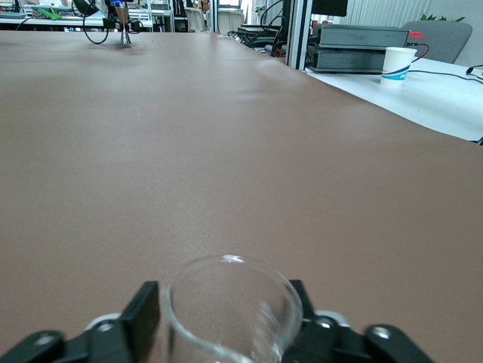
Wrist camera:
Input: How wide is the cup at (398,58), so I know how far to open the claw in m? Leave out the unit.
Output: 0.057
